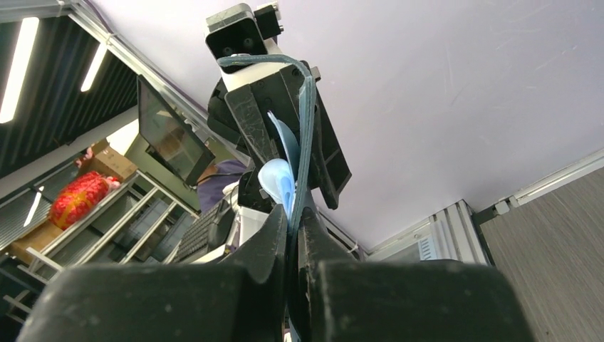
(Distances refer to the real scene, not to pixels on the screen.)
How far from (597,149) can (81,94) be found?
14.176 feet

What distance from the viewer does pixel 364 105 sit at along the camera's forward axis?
2.090 ft

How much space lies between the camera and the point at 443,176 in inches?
27.24

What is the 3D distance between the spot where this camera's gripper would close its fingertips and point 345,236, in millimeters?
715

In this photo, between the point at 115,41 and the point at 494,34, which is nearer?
the point at 494,34

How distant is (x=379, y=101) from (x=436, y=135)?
142 millimetres

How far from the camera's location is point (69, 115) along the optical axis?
359.7cm

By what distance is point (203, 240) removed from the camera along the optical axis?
0.734 meters

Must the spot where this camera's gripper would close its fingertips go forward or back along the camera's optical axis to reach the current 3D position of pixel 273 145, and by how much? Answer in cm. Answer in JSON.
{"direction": "forward", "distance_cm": 6.7}

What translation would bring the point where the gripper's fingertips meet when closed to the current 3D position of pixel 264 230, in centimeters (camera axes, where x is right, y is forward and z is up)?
(-0.9, -4.2, -0.1)

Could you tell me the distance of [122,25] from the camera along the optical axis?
2.117 feet

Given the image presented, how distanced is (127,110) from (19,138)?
1.570 meters

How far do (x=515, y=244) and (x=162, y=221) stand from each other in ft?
13.318

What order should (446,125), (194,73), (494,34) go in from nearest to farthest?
(494,34)
(446,125)
(194,73)

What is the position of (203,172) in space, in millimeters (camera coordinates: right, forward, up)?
(-210, 681, 6)

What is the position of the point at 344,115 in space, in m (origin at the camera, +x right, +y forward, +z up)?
(0.099, 0.658, 0.128)

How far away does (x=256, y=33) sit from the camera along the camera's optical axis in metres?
0.243

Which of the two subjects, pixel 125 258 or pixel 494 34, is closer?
pixel 494 34

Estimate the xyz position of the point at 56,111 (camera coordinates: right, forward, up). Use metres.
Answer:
(-2.647, 3.337, 0.694)

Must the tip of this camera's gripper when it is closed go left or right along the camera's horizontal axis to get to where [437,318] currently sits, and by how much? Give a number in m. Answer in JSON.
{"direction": "right", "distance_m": 0.017}

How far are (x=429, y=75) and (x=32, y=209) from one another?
4450 mm

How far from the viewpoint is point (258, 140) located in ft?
0.735

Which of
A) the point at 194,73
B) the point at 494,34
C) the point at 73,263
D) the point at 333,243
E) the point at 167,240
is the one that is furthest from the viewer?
the point at 167,240

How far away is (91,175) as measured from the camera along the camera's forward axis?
3611 millimetres

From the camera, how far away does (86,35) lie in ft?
9.334

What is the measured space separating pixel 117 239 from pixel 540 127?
13.495ft

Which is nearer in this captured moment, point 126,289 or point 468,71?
point 126,289
